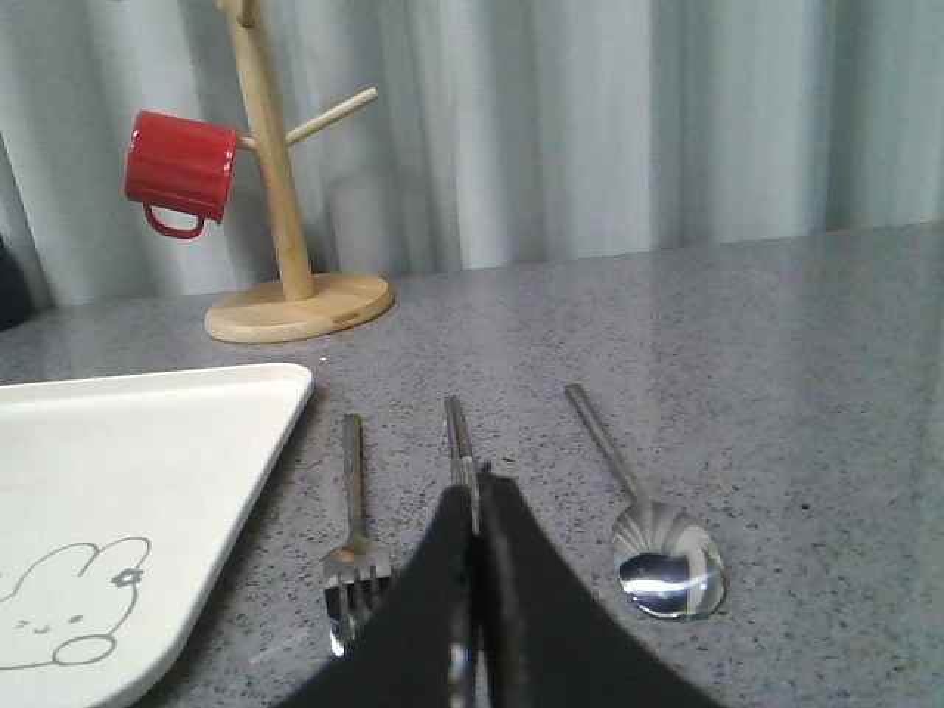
1. How far is the fingertip position from the spoon handle at <575, 391>? (in cm)
28.9 cm
2. What lateral and vertical jog brings the TCP onto the line toward the fork at <356, 568>? (in cm)
4.3 cm left, 9.4 cm down
3. What's the spacing between the jaw tips and the white plate at <133, 475>? (in cm)
29.7 cm
4. With 18 cm more along my pointing direction, would I still be short of the fork at <356, 568>?
No
